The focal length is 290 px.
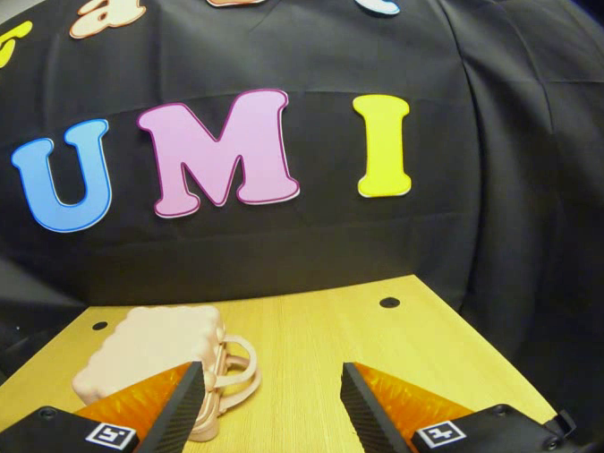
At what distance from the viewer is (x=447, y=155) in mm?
760

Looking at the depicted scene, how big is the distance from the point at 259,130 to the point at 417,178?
1.487 feet

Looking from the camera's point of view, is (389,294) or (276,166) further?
(389,294)

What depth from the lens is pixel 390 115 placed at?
0.690m

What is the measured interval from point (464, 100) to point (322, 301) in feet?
2.729

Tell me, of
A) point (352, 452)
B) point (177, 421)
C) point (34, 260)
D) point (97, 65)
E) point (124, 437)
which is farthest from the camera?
point (34, 260)

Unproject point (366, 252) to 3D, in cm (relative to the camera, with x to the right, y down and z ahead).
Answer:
(18.6, 8.3, 80.8)

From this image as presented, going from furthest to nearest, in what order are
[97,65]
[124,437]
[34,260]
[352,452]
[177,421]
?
[34,260] → [97,65] → [352,452] → [177,421] → [124,437]

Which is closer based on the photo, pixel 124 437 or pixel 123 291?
pixel 124 437

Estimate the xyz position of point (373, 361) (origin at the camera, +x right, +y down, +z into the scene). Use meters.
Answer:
(0.153, 0.301, 0.509)

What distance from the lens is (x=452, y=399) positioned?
0.361 metres

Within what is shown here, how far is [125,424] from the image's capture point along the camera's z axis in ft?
0.213

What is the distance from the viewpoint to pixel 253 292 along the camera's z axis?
81.0cm

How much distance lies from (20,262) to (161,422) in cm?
100.2

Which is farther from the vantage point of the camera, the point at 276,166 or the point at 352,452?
the point at 276,166

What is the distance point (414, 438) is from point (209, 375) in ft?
1.309

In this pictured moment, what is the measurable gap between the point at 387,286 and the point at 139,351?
0.686 m

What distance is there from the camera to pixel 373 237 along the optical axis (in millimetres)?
793

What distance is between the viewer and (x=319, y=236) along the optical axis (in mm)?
758

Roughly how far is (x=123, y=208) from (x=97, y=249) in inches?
6.73

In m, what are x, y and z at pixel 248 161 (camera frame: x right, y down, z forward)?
(-0.121, -0.172, 0.646)

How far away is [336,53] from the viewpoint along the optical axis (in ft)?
2.012

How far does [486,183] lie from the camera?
793 mm
